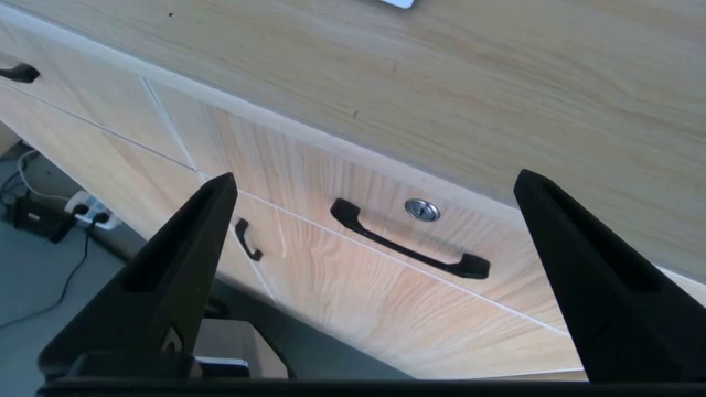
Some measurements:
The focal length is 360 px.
The spot at (546, 222) appears at a camera distance of 10.4 cm.
The camera depth at the spot at (146, 330) is 6.6 cm.
Relative to the camera, the spot at (195, 58) sits at a depth of 26.5 cm.
Seen from the camera, the spot at (274, 98) lies at a depth of 25.6 cm.
Given the spot at (216, 40) and the spot at (169, 331), the farther one from the lens is the spot at (216, 40).
The spot at (182, 71) appears at a camera distance of 25.8 cm.
The real-world distance between the spot at (274, 98) and the spot at (169, 331) is approximately 20.8 cm.
